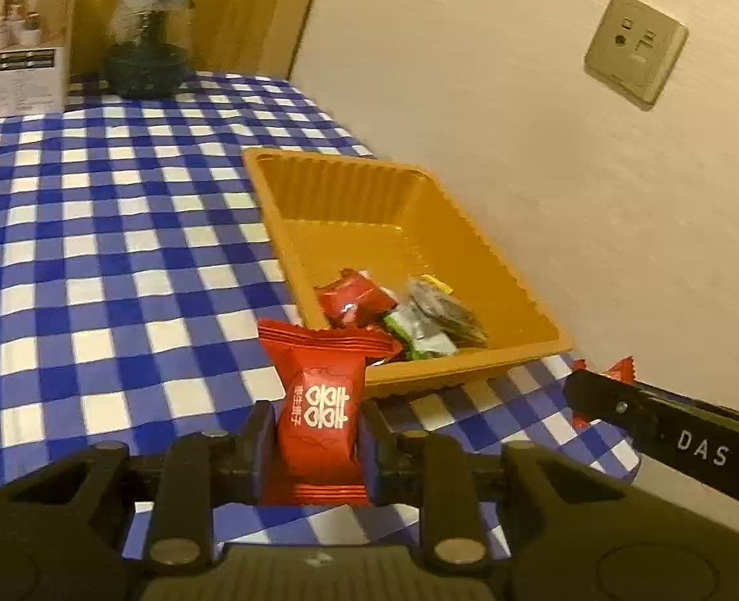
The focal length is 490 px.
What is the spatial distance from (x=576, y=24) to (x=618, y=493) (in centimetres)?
47.7

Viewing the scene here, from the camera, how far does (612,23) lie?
1.191 ft

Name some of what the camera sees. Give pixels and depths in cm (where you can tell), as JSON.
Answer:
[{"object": "white box", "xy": [21, 41], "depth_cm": 40.8}, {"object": "blue checked cloth", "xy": [4, 272], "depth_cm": 30.3}, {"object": "red candy packet", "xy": [321, 403], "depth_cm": 14.5}, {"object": "dark glass jar", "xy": [148, 45]}, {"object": "orange tray", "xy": [486, 259], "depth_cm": 44.4}]

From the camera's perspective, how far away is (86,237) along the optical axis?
36.6cm

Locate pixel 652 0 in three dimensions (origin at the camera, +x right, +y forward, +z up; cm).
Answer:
(27.0, 32.7, 26.9)

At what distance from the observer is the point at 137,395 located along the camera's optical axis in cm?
28.0

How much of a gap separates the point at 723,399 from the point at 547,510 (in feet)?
1.313

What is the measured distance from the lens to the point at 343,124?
2.381ft

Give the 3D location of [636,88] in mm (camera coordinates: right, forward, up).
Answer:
(248, 365, 188)

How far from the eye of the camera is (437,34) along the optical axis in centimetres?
54.5

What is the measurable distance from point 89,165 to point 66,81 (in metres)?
0.168

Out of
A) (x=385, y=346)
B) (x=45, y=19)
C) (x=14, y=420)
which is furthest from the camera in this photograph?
(x=45, y=19)

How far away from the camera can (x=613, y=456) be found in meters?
0.381

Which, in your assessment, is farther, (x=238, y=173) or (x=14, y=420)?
(x=238, y=173)

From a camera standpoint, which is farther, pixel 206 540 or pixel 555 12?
pixel 555 12

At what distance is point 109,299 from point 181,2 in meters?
0.446

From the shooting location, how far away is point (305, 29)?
763mm

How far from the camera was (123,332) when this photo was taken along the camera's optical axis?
1.018 ft
